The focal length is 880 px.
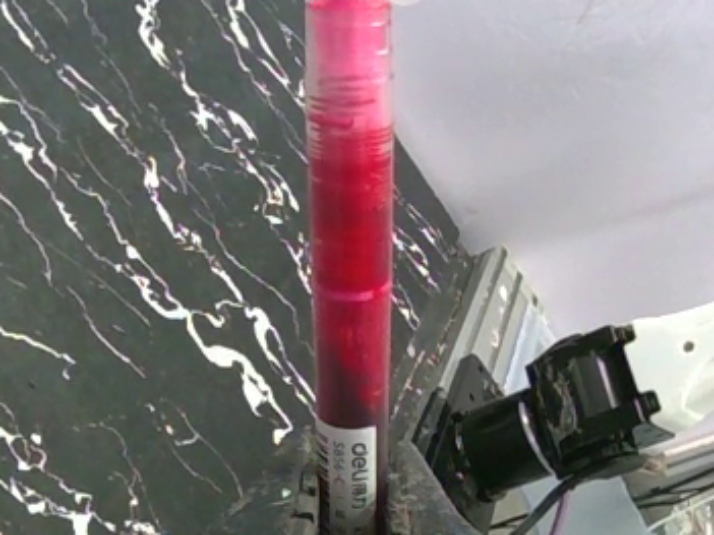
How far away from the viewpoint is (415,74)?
803 mm

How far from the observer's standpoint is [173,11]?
22.98 inches

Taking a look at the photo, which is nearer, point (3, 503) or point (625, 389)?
point (3, 503)

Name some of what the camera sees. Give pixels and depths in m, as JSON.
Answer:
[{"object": "slim pink marker pen", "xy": [350, 194], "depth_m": 0.098}]

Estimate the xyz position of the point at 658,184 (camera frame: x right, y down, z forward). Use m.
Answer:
(0.270, -0.073, 0.792)

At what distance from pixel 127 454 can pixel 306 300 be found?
0.646ft

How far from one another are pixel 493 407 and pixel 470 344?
0.399ft

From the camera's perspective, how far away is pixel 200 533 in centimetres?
39.3

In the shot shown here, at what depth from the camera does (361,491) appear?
113mm

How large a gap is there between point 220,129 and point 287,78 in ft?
0.411

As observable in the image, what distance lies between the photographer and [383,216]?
0.101 meters

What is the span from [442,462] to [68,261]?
0.293 m

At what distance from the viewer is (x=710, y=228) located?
2.619 feet

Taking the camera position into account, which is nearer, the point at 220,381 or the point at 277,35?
the point at 220,381

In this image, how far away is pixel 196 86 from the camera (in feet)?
1.850

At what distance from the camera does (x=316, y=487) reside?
0.115 meters

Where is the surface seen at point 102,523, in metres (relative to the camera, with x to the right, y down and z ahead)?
(-0.104, 0.105, 0.353)

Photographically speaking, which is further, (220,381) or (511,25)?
(511,25)
